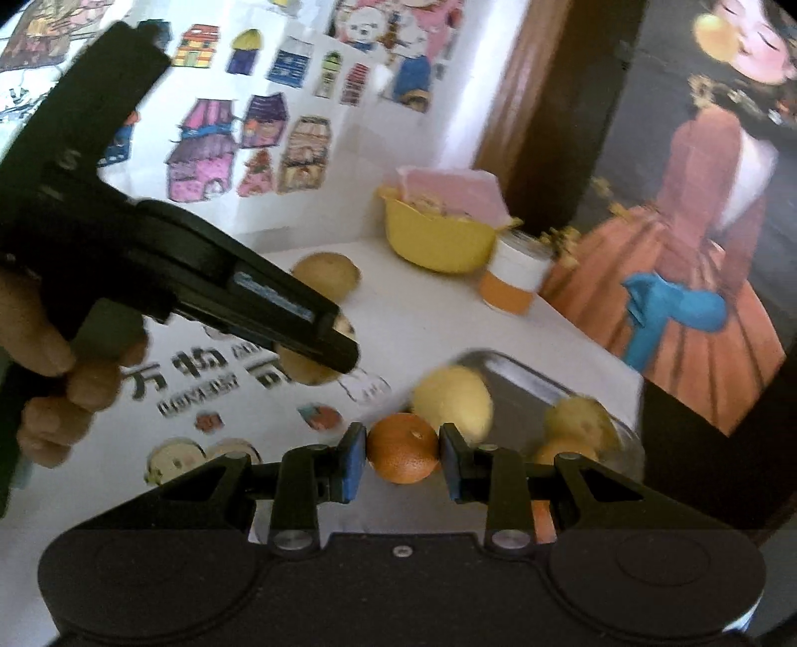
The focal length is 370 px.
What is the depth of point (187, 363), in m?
0.254
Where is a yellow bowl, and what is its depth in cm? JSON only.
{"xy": [452, 246], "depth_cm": 50.5}
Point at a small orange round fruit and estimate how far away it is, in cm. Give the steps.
Position in the image: (402, 443)
Edges: (402, 413), (402, 484)
Size in pixels = 484 - 413 = 71 px
Actual size ≈ 2.8 cm
Depth = focal length × actual size / size in pixels = 370 × 2.8 / 71 = 14.6 cm
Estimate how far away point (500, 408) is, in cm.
32.6
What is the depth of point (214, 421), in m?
0.221
